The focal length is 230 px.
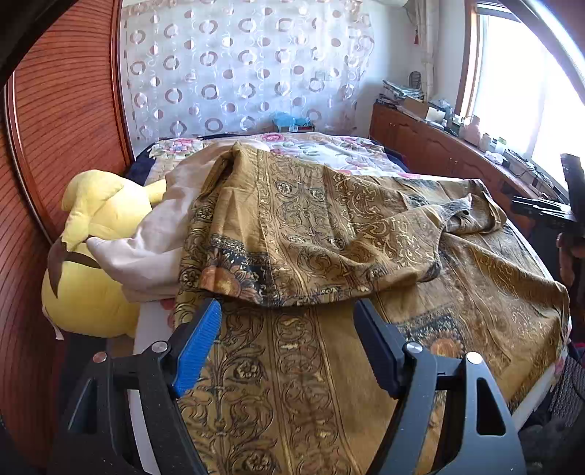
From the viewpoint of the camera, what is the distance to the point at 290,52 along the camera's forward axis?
4.502ft

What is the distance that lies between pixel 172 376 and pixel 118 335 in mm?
419

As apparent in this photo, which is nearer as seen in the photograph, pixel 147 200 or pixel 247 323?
pixel 247 323

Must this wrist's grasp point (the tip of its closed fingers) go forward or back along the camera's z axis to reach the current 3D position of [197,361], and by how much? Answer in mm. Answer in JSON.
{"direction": "back", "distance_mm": 53}

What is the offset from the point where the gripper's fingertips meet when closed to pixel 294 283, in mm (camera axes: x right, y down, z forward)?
(6, -6, 42)

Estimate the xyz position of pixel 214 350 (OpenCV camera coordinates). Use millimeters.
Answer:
(-54, 77, 150)

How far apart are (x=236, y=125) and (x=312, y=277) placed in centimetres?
196.1

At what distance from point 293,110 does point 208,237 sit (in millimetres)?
1994

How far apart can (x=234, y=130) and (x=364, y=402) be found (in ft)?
6.783

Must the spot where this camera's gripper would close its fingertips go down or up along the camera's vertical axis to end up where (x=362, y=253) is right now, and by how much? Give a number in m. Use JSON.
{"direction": "up", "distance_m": 0.028}

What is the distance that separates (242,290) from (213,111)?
1.955 m

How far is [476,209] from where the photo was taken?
30.5 centimetres

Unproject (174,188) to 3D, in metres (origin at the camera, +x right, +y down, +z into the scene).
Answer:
(-0.129, -0.066, 0.229)

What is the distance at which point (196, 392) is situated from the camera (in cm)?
12.4

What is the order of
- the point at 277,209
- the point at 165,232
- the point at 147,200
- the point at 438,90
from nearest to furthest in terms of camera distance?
the point at 165,232 < the point at 277,209 < the point at 147,200 < the point at 438,90

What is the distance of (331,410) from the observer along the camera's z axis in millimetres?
116

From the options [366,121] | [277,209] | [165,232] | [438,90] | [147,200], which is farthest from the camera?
[366,121]

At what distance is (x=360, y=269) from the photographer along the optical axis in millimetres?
181

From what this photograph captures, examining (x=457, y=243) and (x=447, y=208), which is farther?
(x=447, y=208)

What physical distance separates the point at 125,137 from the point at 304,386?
1263 millimetres

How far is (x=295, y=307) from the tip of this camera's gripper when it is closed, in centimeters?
4.8

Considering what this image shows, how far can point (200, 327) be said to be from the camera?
0.086m

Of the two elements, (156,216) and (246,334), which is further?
(156,216)

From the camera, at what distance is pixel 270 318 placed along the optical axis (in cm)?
17.0

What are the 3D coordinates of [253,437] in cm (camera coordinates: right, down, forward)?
(-2.2, 12.3, 10.5)

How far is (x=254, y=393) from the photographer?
12.9 centimetres

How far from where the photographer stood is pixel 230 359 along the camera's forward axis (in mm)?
147
